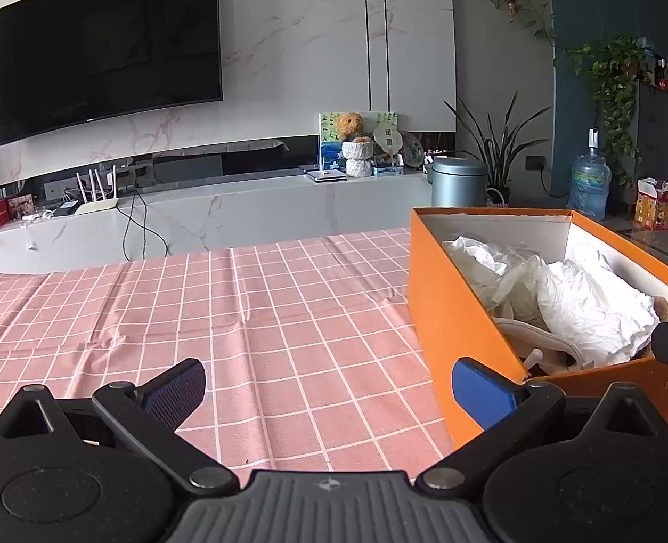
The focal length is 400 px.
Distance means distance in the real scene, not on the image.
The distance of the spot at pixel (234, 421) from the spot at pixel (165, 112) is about 65 inches.
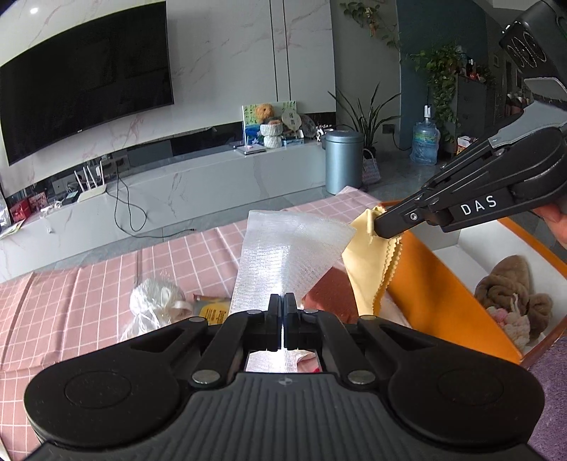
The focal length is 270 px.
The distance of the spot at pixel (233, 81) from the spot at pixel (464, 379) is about 71 inches.
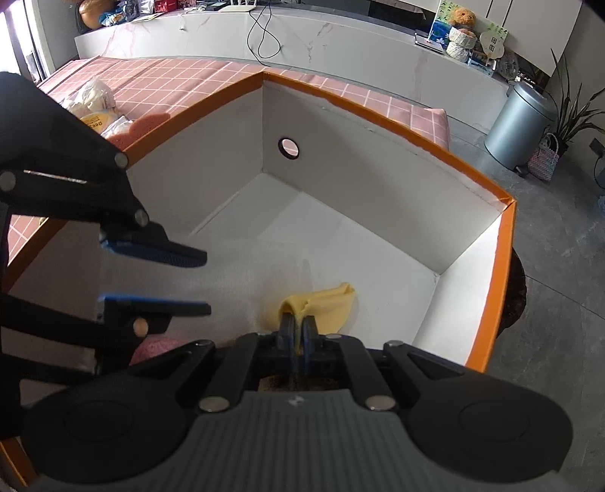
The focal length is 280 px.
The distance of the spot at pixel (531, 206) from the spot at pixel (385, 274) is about 48 inches.
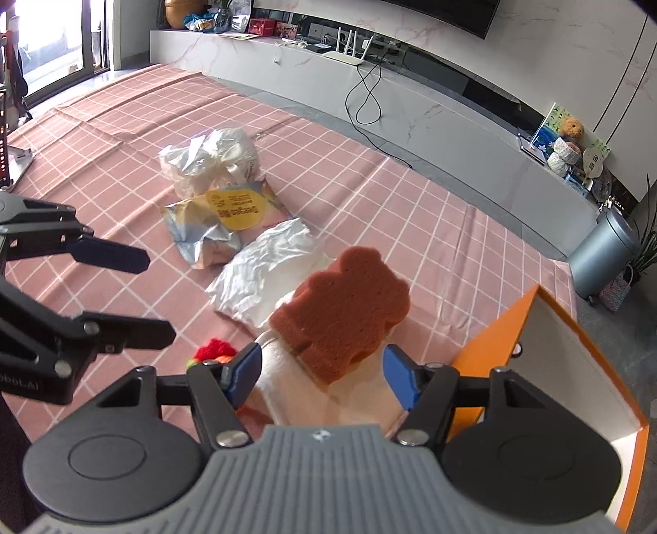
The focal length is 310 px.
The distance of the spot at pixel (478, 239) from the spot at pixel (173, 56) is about 93 inches.
